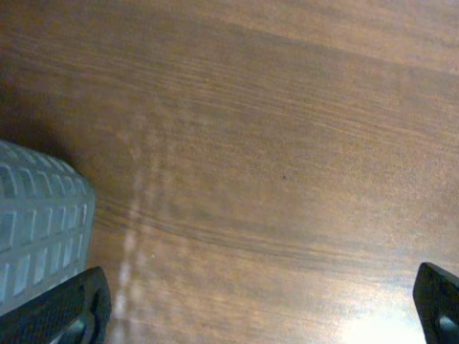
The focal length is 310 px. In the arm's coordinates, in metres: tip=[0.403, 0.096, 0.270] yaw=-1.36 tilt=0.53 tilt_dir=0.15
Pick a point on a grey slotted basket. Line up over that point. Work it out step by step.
Grey slotted basket: at (26, 199)
Going straight down, the gripper lands at: (254, 217)
Offset right in the picture ≈ -0.169 m
Offset up in the picture ≈ 0.022 m
Picture right, in the arm's axes = (cos(yaw), sin(yaw)) = (cos(-1.36), sin(-1.36)) = (0.209, -0.978)
Picture up, in the arm's axes = (-sin(yaw), cos(yaw)) = (0.978, 0.209)
Move = offset right · picture right + offset up · picture up = -0.169 · (0.209, -0.978) + 0.022 · (0.978, 0.209) = (-0.014, 0.170) m
Target = tip + move = (0.403, 0.096) + (-0.014, 0.170) = (0.389, 0.266) m
Distance to move = √((-0.014)² + 0.170²) = 0.171 m
Lined up already (within 0.02 m)? 0.171 ≥ 0.02, so no
